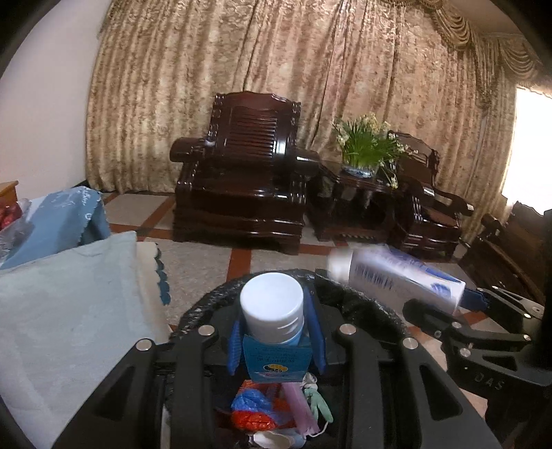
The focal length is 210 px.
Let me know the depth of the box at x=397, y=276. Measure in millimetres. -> 133 millimetres.
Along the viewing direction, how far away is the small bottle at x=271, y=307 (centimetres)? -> 8.3 centimetres.
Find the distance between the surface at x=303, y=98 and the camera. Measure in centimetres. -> 153.5 centimetres.
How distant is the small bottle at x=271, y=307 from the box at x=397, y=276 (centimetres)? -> 10.2 centimetres.
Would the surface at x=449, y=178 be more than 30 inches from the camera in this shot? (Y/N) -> Y.
